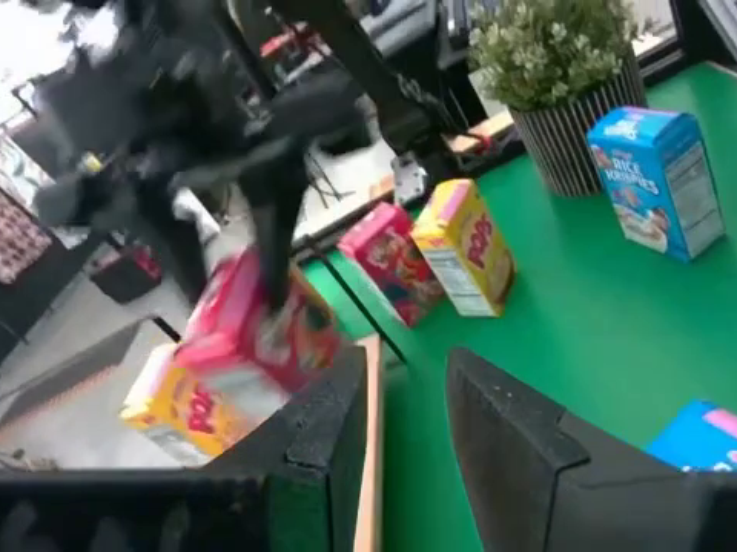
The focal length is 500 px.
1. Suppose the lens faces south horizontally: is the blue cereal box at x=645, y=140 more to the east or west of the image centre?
west
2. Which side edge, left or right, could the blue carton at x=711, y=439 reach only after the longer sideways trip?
left
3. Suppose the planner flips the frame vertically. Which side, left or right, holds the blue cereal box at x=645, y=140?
right
